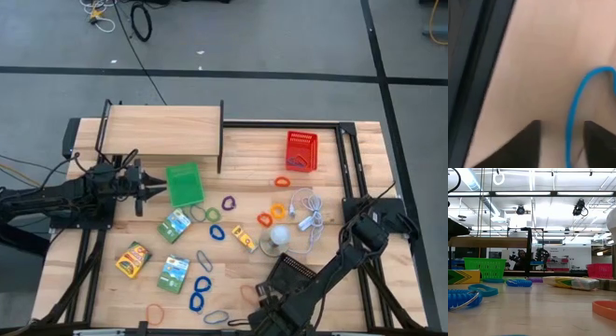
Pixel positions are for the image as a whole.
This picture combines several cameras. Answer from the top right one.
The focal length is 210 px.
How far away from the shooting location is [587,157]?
3.73 inches

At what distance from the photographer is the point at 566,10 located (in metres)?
0.100

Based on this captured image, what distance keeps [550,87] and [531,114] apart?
1.7cm

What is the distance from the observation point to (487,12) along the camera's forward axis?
10.3 cm

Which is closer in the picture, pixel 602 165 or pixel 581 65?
pixel 602 165

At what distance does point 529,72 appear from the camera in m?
0.106

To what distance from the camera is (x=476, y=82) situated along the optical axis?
0.110 metres

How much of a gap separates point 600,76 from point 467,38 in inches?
2.63

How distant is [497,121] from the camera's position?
0.112 m

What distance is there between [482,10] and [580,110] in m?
0.068

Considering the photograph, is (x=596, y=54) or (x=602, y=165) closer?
(x=602, y=165)

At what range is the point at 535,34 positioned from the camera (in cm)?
10.3

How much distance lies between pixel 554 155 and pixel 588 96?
3.7 centimetres

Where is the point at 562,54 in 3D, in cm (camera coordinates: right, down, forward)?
(1.5, -1.4, 10.3)

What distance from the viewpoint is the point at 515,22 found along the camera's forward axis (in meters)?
0.103

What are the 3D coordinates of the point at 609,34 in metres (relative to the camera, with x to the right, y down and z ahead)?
(0.037, -0.023, 0.100)

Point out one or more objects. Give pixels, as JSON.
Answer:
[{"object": "thin blue band", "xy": [571, 123]}]
